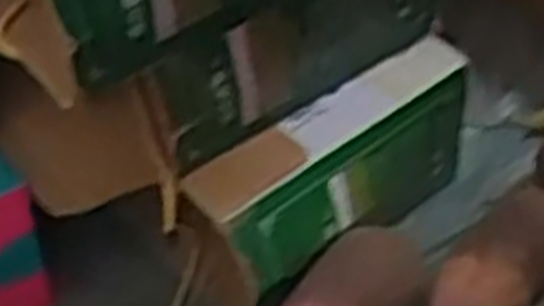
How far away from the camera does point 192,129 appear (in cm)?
85.9

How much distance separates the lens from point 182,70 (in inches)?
31.70

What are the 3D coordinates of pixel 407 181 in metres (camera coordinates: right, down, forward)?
(0.112, 0.023, 0.970)

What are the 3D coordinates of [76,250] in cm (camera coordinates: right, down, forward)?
(-15.7, 7.8, 95.2)

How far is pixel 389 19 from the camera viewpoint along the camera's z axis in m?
0.942

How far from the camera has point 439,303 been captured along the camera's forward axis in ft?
2.907

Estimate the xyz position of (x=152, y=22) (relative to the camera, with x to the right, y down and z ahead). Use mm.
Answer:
(-75, -82, 739)

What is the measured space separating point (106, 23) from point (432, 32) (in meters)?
0.343

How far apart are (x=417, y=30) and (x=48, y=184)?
0.325 m

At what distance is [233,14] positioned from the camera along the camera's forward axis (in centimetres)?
79.4

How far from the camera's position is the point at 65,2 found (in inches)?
26.93

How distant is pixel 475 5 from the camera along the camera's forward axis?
4.121 ft

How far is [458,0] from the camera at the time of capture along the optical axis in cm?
125.0

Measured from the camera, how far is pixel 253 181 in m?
0.893

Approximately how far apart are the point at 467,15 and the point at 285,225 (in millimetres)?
479
